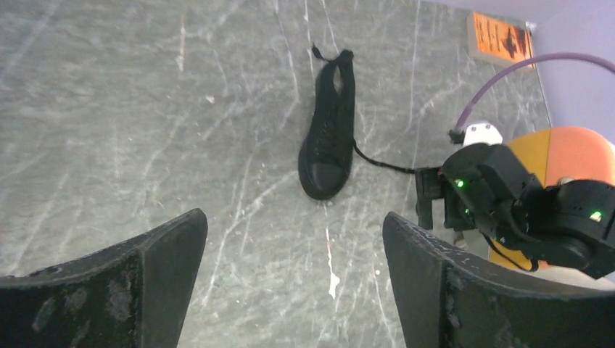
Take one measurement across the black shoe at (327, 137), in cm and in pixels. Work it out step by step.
Actual size ≈ 24.2 cm
Edges: (321, 199), (335, 58)
Size in pixels = √((335 − 321)² + (199 − 58)²) = 142 px
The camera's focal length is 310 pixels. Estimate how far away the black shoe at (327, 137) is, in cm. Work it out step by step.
Distance from the camera = focal length × actual size ÷ size in pixels = 310 × 24.2 ÷ 142 = 52.8 cm
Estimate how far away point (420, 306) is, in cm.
9.8
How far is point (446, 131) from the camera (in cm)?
64.1
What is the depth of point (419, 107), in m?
0.632
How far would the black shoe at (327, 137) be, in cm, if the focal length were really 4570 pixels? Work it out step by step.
Distance from the camera = focal length × actual size ÷ size in pixels = 4570 × 24.2 ÷ 142 = 778.8 cm
